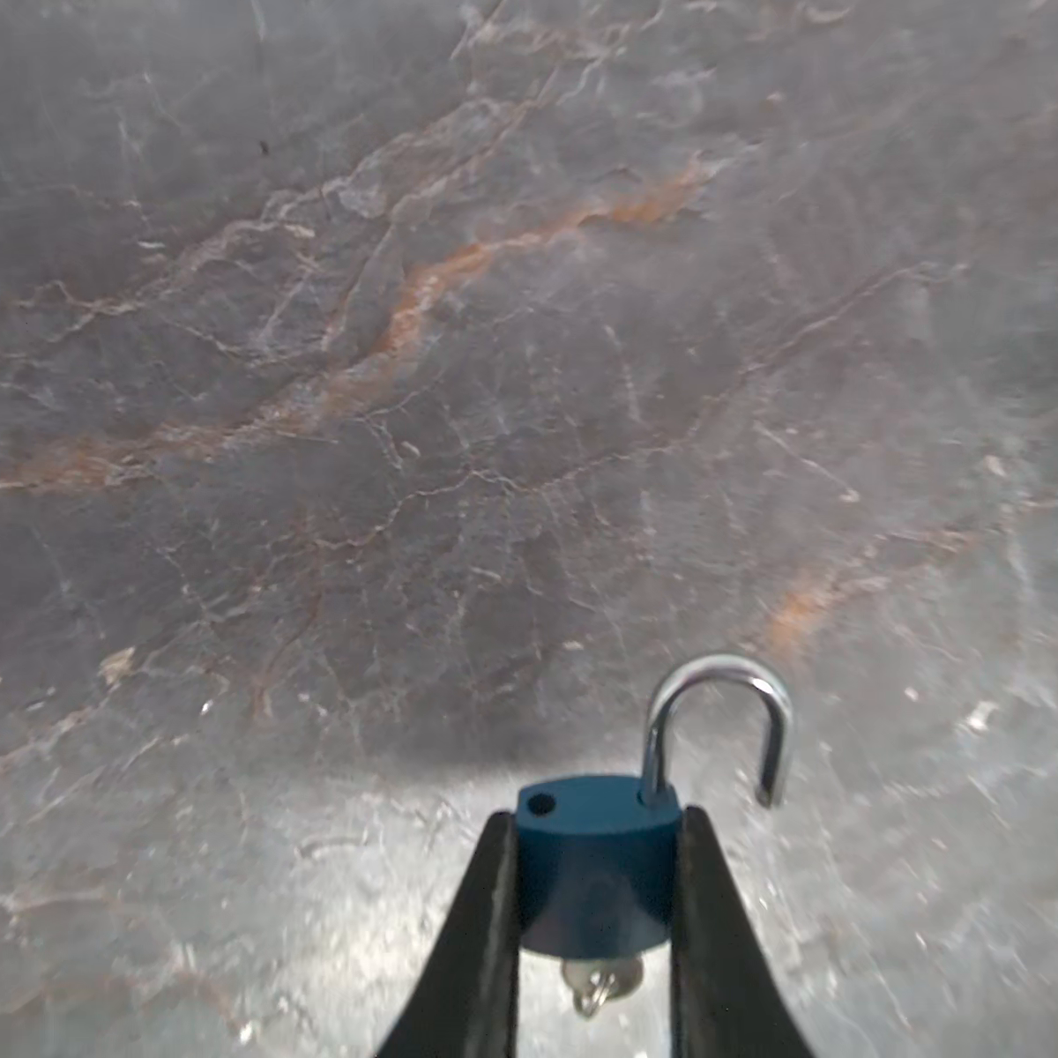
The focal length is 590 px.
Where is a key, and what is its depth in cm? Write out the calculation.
Pixel: (602, 979)
Opposite edges: (571, 990), (638, 986)
Size in pixels = sqrt((638 - 571)**2 + (990 - 986)**2) = 67 px
Physical size ~ 1.2 cm
Depth = focal length * physical size / size in pixels = 590 * 1.2 / 67 = 10.6 cm
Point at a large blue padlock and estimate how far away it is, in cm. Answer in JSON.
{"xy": [596, 824], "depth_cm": 8.6}
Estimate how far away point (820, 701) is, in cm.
14.6
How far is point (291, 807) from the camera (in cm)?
13.0
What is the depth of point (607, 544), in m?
0.14
